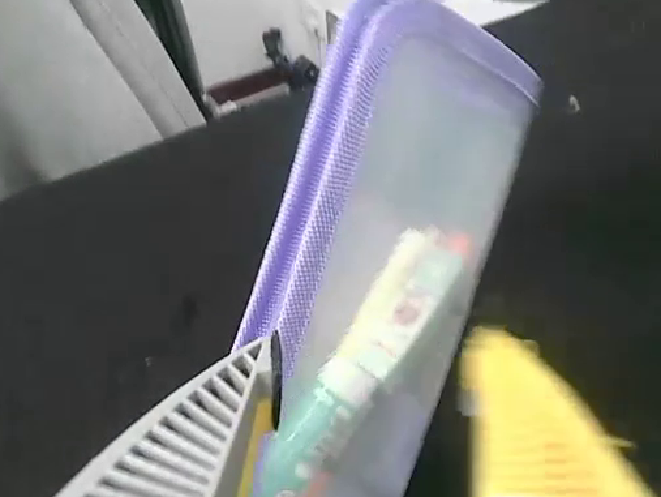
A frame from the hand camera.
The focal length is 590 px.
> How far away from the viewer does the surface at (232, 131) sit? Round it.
47 cm
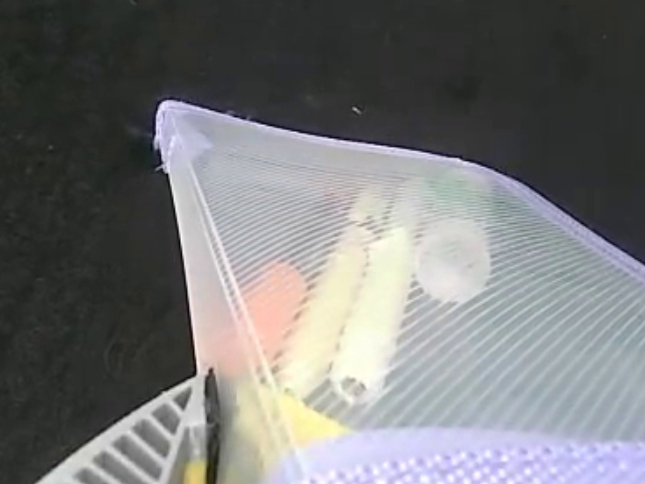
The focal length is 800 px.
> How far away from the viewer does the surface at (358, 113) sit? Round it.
29 cm
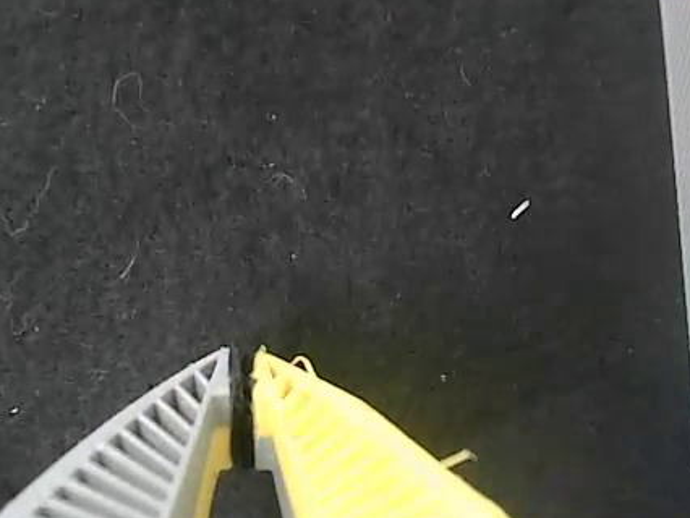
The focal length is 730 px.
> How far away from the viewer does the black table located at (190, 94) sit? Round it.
14 cm
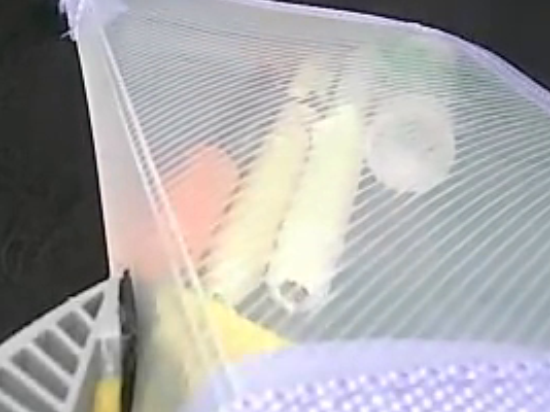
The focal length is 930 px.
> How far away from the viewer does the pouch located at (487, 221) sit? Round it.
23 cm
